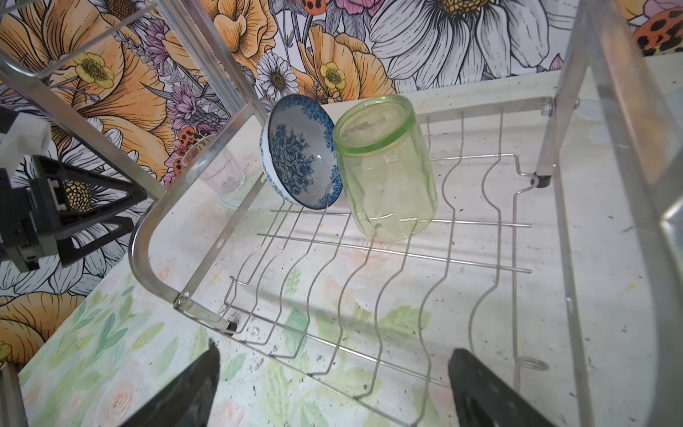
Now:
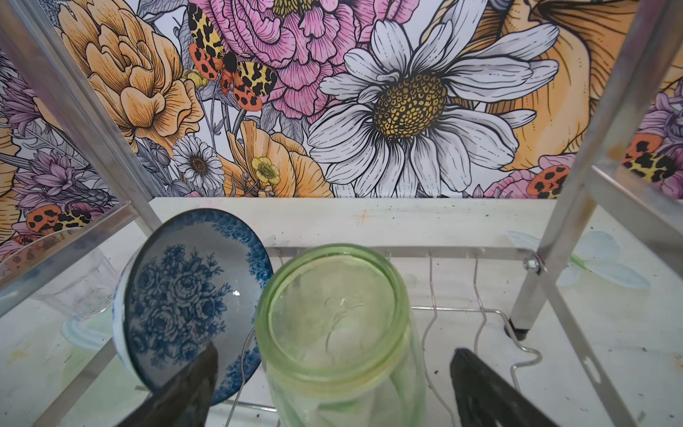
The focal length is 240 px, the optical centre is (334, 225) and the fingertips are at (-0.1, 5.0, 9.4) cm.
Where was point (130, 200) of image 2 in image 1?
[251, 99]
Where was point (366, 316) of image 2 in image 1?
[391, 124]
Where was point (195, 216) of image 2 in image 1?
[292, 99]
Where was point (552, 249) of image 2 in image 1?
[563, 89]
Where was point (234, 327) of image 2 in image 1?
[319, 182]
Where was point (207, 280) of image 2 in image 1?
[300, 151]
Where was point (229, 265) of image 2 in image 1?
[313, 142]
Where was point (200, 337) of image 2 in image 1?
[300, 185]
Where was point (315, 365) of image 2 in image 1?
[363, 145]
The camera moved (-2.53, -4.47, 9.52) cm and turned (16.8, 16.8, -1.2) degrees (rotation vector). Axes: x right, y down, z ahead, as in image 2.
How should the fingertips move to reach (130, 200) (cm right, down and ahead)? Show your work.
In image 1: (251, 99)
Lens distortion: small
Corrected for the turn = (251, 99) rotated by (-16.8, -16.8, 1.2) degrees = (178, 165)
Parallax in x = 178 − 130 = 48 px
Pixels from centre = 178 − 334 = -156 px
Depth = (focal length × move right − pixels from centre × move ahead) / parallax = (240 × (-2.53) − (-156) × 9.52) / 48 = (-607.2 − (-1485.12)) / 48 = 877.92 / 48 = 18.3 cm
Right of the camera = (x − centre x) × depth / focal length = (130 − 334) × 18.3 / 240 = -15.6 cm
Down from the camera = (y − centre y) × depth / focal length = (200 − 225) × 18.3 / 240 = -1.9 cm
Offset = (right, down, depth) − fingertips = (-15.6, -1.9, 18.3) − (-0.1, 5.0, 9.4) = (-15.5, -6.9, 8.9) cm
Between the fingers? no
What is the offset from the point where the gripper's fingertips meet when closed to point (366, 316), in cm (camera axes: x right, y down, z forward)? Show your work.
In image 1: (391, 124)
Lens distortion: small, but non-square pixels can throw off triangulation
Depth by eye ≈ 8.9 cm
Right of the camera ≈ 1.2 cm
Down from the camera ≈ 3.2 cm
Offset = (right, down, depth) − fingertips = (1.2, 3.2, 8.9) − (-0.1, 5.0, 9.4) = (1.3, -1.8, -0.5) cm
Between the fingers? no
